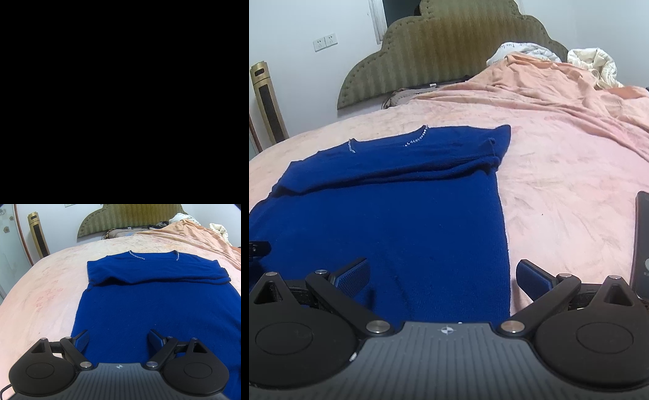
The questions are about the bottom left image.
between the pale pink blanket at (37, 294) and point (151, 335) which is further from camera Looks like the pale pink blanket at (37, 294).
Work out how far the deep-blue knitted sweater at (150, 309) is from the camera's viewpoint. 18.7 centimetres or so.
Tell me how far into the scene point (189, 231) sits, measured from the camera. Roughly 55.2 centimetres.
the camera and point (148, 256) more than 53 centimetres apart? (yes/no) No.
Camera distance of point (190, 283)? That's 22.5 centimetres.
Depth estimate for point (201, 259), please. About 31.3 centimetres from the camera.
